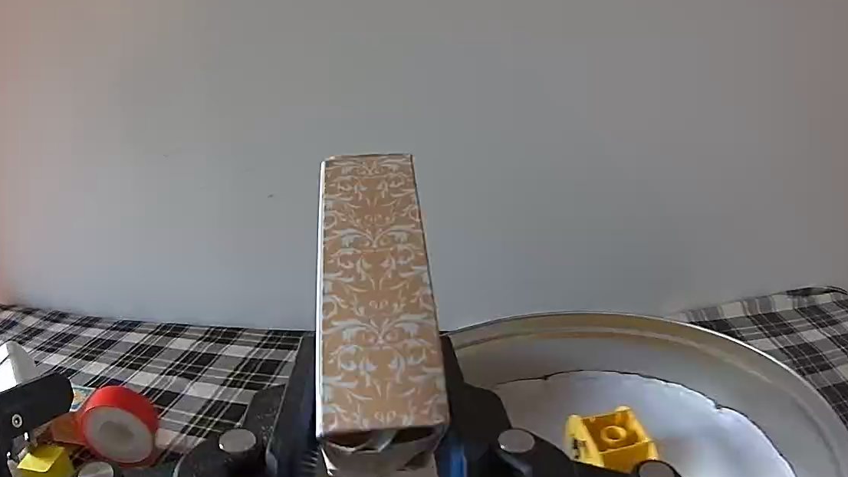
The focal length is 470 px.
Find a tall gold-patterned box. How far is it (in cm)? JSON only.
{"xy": [376, 296], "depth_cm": 9.6}
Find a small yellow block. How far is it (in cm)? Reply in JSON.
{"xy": [43, 468], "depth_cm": 21.4}
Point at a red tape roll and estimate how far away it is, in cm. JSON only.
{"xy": [116, 426], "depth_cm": 25.1}
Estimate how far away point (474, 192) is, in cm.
39.2
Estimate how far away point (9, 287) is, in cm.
56.2
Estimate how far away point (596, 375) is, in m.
0.286
